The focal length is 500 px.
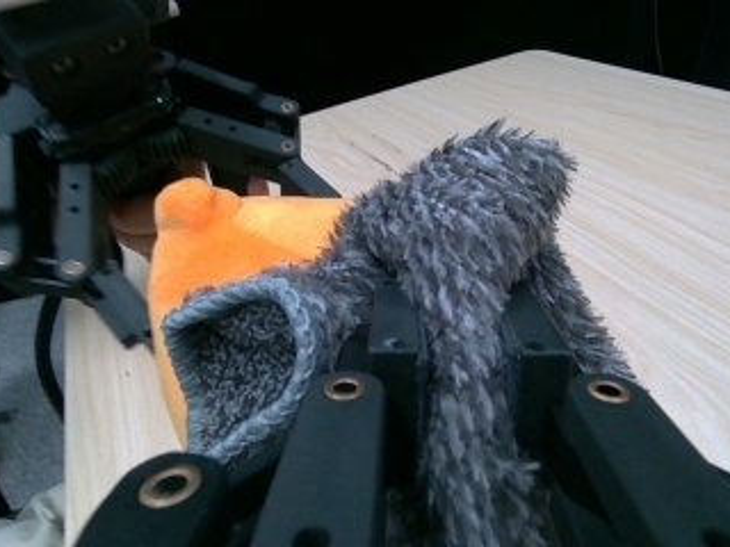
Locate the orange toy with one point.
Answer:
(224, 242)

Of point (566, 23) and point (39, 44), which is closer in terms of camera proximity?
point (39, 44)

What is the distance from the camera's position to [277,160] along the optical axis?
7.82 inches

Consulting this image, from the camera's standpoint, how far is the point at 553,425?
2.79 inches

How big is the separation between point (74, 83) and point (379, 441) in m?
0.182

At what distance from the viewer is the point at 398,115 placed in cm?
53.7

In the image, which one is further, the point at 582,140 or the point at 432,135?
the point at 432,135

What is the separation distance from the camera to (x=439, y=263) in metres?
0.084

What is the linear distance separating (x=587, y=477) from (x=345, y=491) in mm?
32

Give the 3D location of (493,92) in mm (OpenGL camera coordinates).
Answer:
(146, 205, -551)

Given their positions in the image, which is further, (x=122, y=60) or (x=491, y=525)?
(x=122, y=60)

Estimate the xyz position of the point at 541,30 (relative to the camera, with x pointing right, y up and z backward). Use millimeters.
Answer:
(440, 604, -1198)

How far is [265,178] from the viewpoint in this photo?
0.204 metres

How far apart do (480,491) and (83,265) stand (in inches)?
5.86

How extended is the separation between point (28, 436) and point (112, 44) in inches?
51.54

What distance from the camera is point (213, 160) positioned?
206mm

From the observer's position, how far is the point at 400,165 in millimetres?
436

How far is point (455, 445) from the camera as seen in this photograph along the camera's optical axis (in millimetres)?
72

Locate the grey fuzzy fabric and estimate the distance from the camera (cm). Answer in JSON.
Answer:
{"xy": [464, 299], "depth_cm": 8.1}
